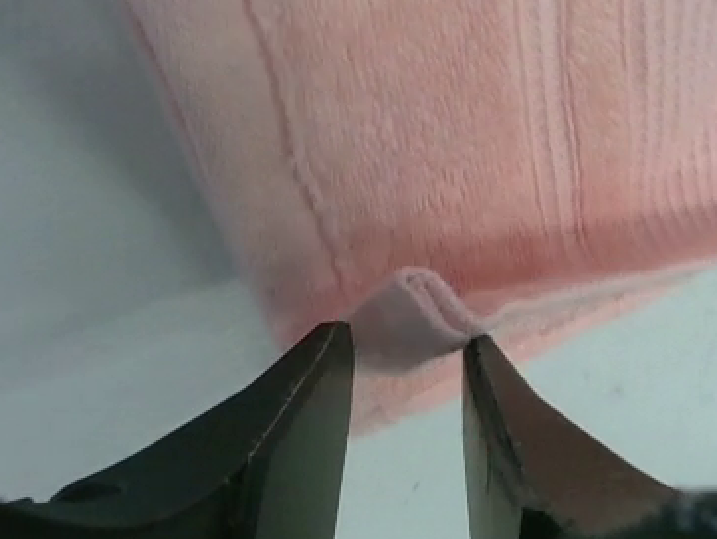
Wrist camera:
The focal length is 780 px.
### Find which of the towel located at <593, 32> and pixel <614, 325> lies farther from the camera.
pixel <614, 325>

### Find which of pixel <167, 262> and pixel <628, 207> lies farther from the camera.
pixel <628, 207>

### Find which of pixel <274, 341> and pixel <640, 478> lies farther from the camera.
pixel <274, 341>

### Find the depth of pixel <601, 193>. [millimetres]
~179 millimeters

